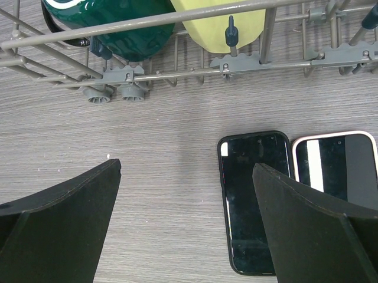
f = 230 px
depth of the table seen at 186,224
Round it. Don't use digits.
Eleven inches.
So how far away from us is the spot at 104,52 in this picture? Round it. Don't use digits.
Seven inches.
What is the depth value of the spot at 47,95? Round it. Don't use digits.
Thirteen inches.
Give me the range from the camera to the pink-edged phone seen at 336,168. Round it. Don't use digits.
Nine inches.
